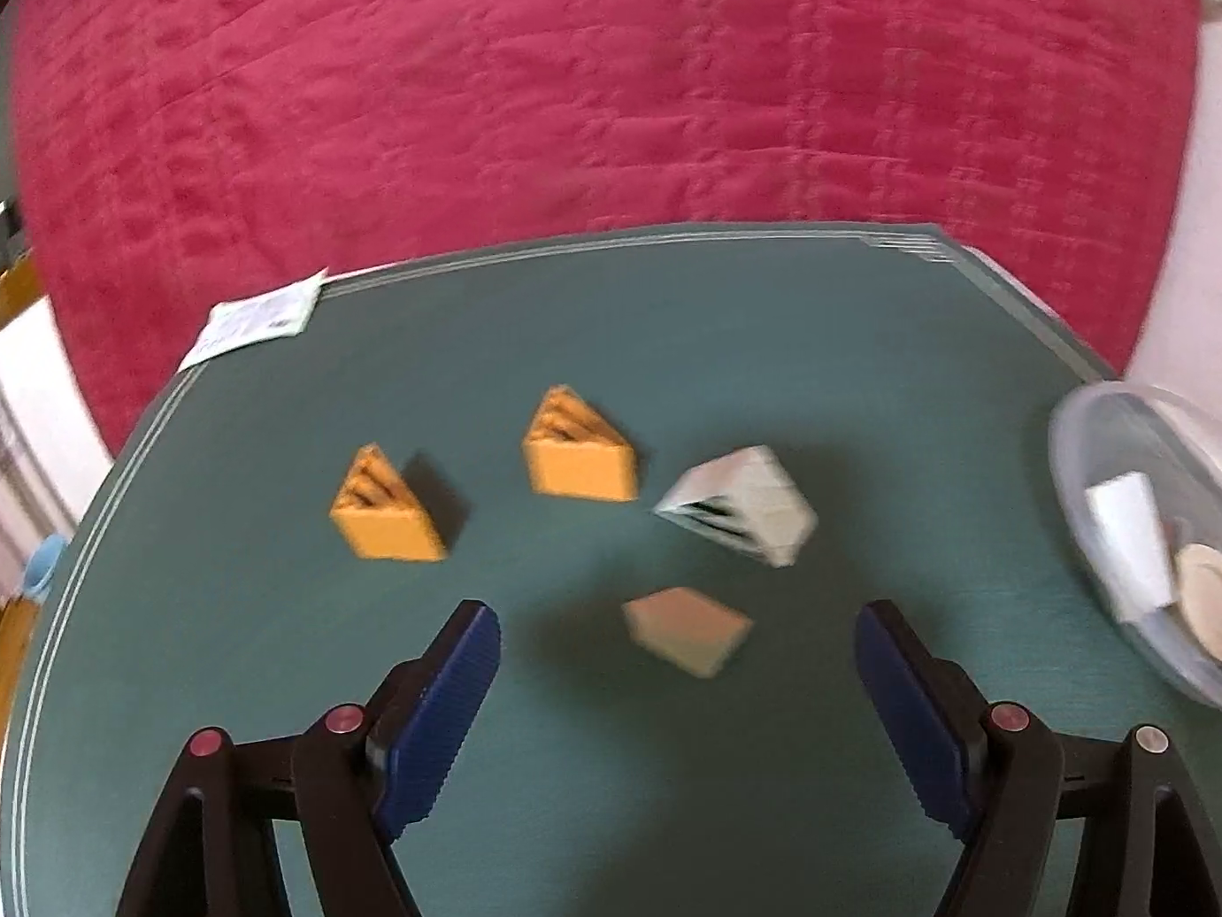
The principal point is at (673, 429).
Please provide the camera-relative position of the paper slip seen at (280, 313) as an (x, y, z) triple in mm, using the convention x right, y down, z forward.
[-353, -128, 377]

